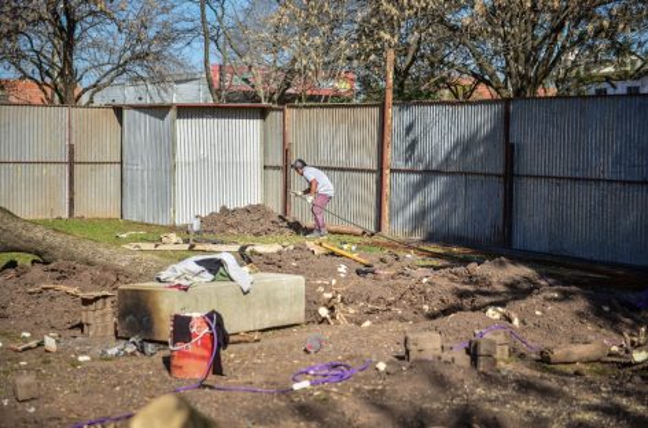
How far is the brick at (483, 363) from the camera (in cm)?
892.2
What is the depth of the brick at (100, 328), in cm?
1096.9
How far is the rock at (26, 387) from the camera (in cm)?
806.2
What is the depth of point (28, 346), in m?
10.25
